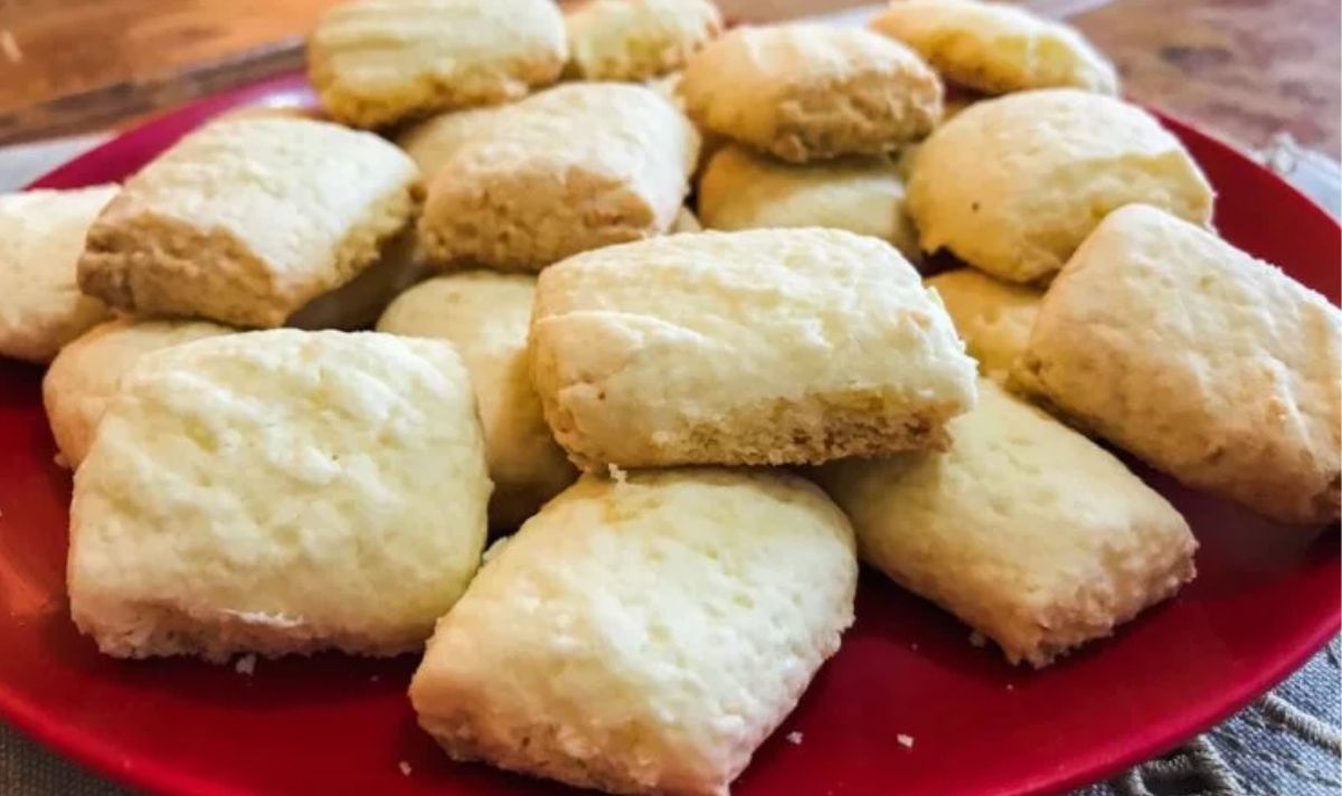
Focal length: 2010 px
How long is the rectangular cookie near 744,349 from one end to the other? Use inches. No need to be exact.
2 inches
